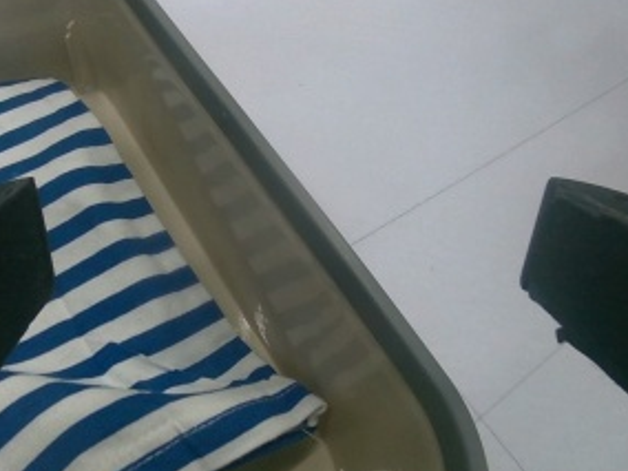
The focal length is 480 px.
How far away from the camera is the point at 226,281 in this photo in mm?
205

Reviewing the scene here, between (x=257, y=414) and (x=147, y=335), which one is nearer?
(x=257, y=414)

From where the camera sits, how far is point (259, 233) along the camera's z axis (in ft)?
0.53

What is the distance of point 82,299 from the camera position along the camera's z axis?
171mm

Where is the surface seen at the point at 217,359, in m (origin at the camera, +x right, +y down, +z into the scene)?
(-0.037, 0.047, 0.180)

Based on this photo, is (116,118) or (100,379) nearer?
(100,379)

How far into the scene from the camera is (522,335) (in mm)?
233

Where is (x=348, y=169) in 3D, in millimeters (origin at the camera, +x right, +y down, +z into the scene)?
(17, -35, 259)

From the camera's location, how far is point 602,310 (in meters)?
0.08

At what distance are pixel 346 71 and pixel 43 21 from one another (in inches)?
6.64

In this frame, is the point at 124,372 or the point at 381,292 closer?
the point at 381,292

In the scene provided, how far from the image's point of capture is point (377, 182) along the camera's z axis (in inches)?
10.17

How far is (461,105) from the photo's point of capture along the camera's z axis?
30.2 centimetres

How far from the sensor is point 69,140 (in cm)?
19.4

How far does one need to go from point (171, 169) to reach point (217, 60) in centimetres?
10.4

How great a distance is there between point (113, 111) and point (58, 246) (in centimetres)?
9.3

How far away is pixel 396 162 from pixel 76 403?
0.650ft

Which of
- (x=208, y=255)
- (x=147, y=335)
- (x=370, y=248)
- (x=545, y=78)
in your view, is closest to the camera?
(x=147, y=335)

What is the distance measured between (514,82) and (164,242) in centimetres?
24.8

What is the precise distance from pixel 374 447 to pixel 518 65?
279 millimetres

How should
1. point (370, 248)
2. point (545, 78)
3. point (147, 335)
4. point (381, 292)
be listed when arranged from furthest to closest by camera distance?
1. point (545, 78)
2. point (370, 248)
3. point (147, 335)
4. point (381, 292)

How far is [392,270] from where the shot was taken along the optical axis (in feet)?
0.77

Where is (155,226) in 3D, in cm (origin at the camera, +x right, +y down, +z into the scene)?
(-6.7, -0.4, 19.7)
